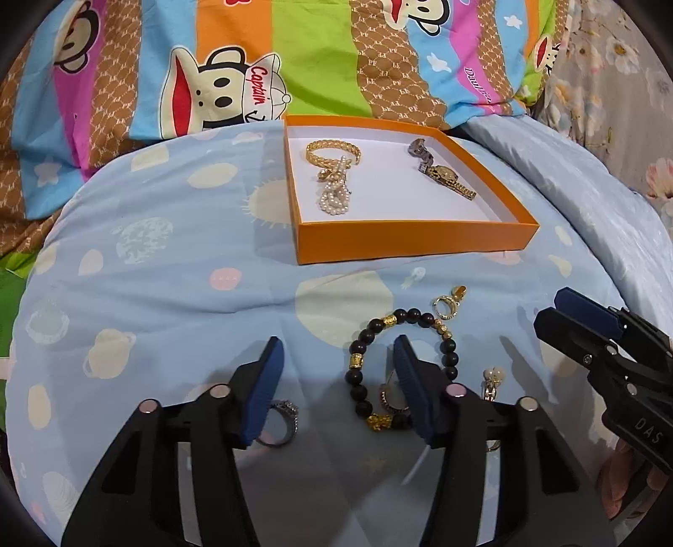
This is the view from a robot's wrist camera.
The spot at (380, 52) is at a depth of 35 cm.
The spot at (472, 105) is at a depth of 41 cm.
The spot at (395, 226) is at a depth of 15 cm.
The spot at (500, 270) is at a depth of 18 cm.
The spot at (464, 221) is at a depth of 15 cm.
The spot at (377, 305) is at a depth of 14 cm.
